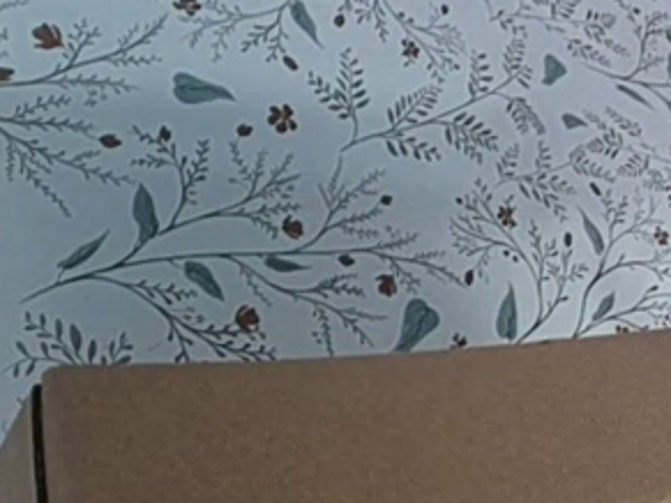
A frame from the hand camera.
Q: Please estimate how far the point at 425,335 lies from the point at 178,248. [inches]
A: approx. 5.2 in
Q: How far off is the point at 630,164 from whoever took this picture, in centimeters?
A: approx. 51.9 cm
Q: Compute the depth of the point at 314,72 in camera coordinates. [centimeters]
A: approx. 42.2 cm
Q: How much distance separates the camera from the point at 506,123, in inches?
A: approx. 18.7 in
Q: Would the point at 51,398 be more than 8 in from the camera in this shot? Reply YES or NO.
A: NO
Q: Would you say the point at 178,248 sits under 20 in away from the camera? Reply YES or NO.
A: YES
